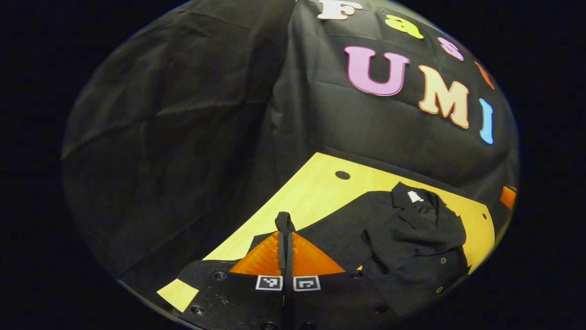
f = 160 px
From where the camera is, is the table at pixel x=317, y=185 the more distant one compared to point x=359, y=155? no
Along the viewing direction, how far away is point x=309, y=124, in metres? I'd say 0.800 m.
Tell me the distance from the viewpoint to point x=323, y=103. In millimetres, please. The depth is 708 mm.
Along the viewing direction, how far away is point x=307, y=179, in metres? Somewhere near 0.447 m.
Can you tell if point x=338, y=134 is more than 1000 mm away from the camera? no
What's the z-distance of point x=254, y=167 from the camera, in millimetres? Its depth is about 742 mm.
